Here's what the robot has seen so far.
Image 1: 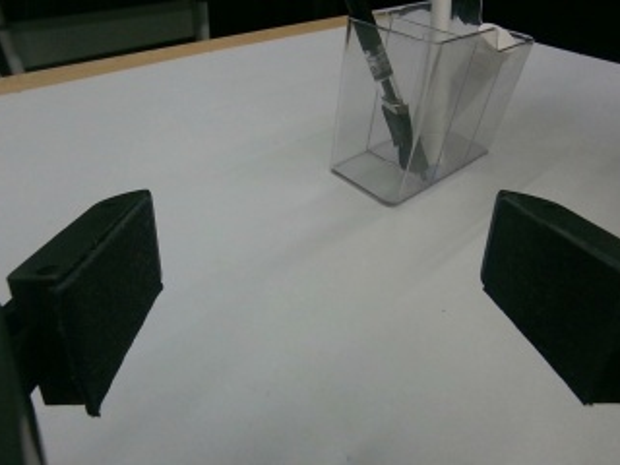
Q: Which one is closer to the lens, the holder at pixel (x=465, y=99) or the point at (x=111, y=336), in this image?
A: the point at (x=111, y=336)
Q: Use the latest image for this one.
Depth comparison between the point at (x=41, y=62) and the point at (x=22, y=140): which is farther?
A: the point at (x=41, y=62)
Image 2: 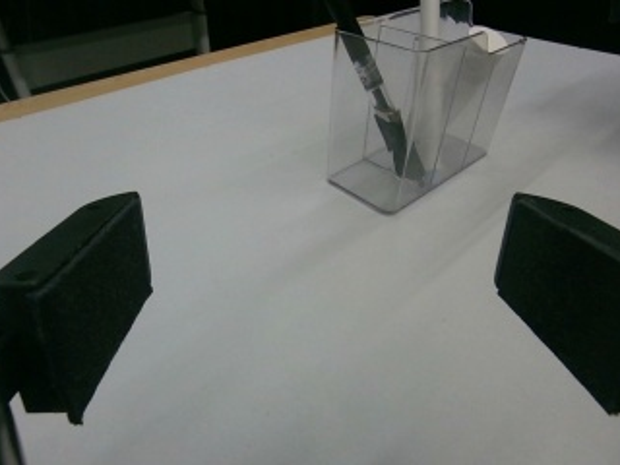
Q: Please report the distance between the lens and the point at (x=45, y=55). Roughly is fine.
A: roughly 56 inches
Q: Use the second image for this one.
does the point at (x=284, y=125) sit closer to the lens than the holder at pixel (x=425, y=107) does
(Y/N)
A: N
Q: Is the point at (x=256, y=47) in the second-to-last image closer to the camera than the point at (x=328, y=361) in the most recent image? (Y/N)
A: N
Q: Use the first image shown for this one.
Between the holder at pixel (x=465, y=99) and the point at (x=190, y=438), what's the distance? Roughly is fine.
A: roughly 9 inches
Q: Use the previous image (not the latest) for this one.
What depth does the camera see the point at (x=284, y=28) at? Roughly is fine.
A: roughly 23 inches
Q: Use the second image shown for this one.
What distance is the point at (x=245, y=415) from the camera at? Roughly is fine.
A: roughly 7 inches
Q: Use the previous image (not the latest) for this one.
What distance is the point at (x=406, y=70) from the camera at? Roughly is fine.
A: roughly 9 inches
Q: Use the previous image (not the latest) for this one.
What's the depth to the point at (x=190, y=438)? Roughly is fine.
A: roughly 6 inches
